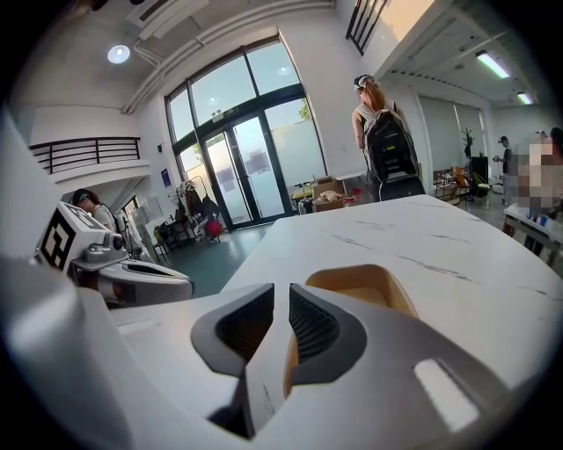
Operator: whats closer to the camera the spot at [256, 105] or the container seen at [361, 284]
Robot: the container seen at [361, 284]
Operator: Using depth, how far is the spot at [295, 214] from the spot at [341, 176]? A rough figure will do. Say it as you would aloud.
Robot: four feet
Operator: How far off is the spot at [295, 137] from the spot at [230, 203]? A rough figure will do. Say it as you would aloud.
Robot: seven feet
